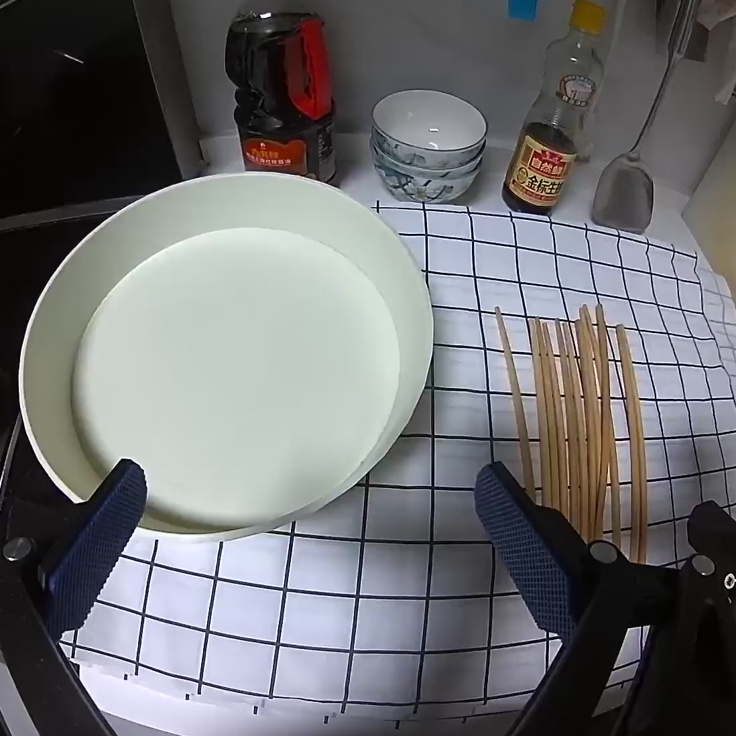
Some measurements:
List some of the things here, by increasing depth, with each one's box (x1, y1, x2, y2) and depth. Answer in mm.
- wooden chopstick: [617, 325, 646, 562], 268 mm
- wooden chopstick: [595, 304, 615, 538], 270 mm
- wooden chopstick: [556, 320, 585, 528], 301 mm
- patterned ceramic bowl: [372, 90, 487, 170], 355 mm
- patterned ceramic bowl: [371, 142, 481, 202], 372 mm

